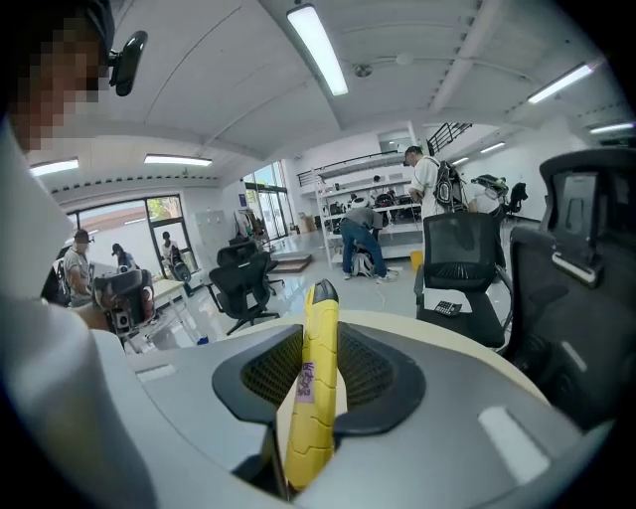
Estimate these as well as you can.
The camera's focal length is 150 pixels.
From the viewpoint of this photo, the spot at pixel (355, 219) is 1936 mm away.
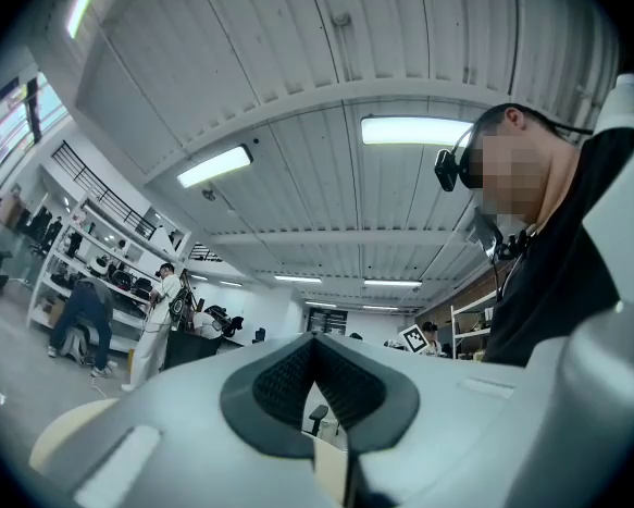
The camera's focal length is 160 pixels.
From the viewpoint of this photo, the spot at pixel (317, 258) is 3683 mm away.
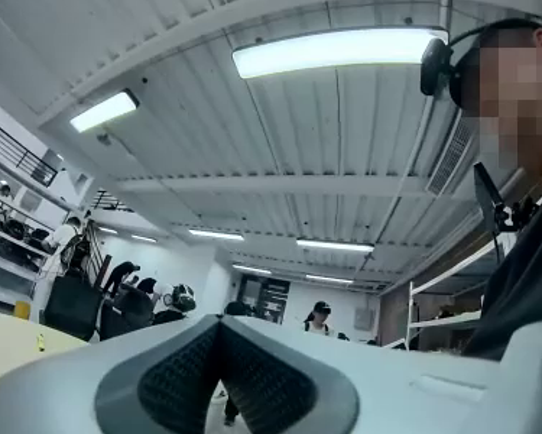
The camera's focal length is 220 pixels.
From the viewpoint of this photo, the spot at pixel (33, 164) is 5074 mm away.
